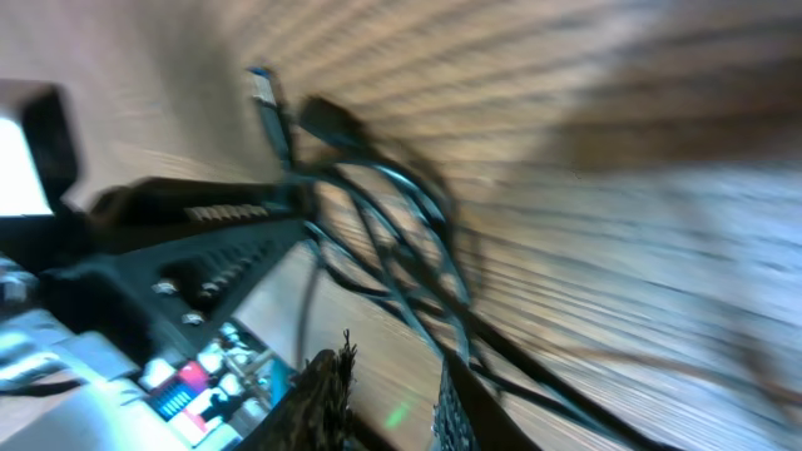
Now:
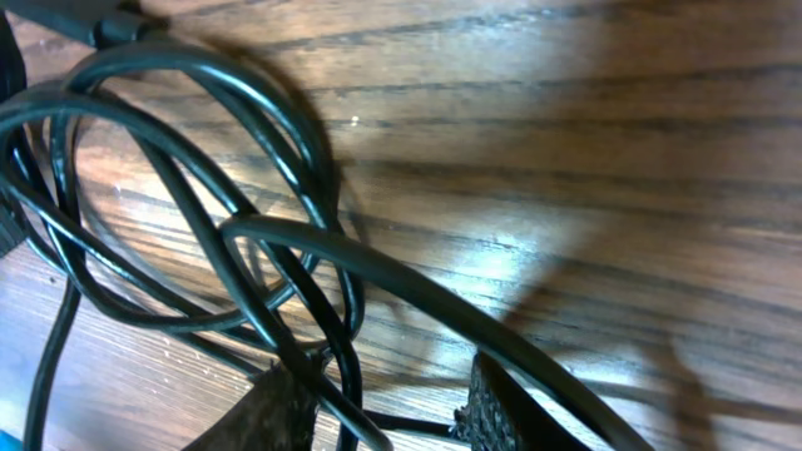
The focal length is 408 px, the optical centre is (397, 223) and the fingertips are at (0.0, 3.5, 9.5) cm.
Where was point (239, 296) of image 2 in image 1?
[396, 291]
